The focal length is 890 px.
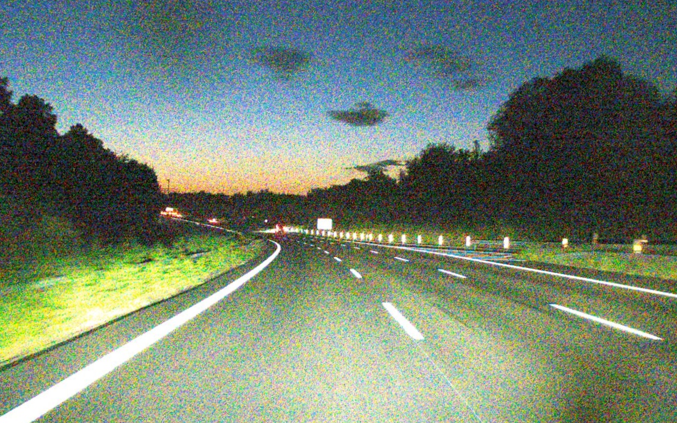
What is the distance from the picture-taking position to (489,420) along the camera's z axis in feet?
23.9

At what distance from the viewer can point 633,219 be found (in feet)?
202

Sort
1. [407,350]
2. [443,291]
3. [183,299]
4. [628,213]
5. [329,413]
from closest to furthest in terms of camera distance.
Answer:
[329,413] → [407,350] → [183,299] → [443,291] → [628,213]

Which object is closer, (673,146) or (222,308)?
(222,308)

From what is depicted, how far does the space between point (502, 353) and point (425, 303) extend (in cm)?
791

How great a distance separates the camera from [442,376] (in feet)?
31.3

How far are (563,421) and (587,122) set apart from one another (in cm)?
7111

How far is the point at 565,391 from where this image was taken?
28.8 feet

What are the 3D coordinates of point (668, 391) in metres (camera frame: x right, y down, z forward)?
(3.28, 1.70, 8.72)

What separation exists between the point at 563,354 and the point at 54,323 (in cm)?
740

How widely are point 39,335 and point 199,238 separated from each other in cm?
3392

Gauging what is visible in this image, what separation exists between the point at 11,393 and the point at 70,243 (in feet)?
30.8

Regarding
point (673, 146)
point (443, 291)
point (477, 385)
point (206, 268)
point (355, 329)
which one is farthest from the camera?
point (673, 146)

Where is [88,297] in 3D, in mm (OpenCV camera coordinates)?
(-4234, 1387, 15097)

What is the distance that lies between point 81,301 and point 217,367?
5.87 meters

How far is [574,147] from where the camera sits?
67895mm

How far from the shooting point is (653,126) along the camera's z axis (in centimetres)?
6288

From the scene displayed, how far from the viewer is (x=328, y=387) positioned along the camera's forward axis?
8.84m

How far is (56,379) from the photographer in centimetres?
899

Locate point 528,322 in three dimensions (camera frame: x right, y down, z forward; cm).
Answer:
(338, 188, 1570)

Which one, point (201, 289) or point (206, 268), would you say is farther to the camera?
point (206, 268)

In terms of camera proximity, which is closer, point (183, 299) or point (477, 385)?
point (477, 385)

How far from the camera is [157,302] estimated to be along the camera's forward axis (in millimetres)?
19852
